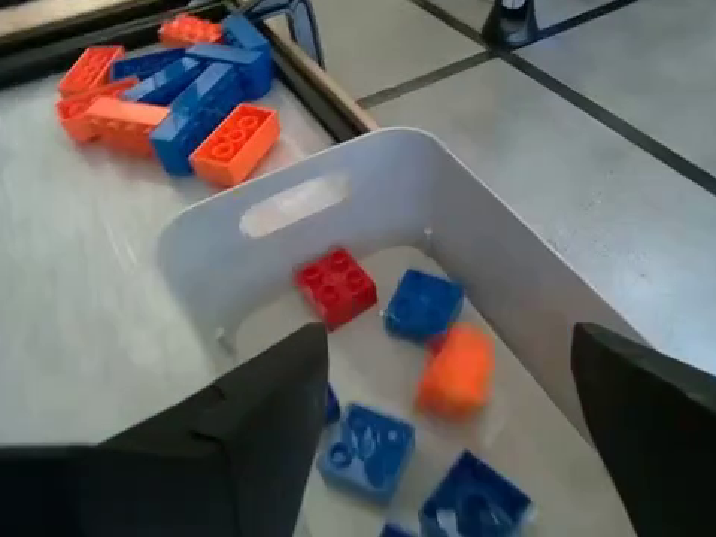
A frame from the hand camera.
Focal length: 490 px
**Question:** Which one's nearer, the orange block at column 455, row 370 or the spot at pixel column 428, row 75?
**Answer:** orange block at column 455, row 370

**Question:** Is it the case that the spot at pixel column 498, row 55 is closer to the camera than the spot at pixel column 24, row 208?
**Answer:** No.

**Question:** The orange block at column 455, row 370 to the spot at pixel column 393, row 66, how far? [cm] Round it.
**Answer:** 194

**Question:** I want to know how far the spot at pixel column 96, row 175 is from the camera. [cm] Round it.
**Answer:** 38

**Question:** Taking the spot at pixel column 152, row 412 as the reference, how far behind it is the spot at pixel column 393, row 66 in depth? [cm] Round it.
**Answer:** 169

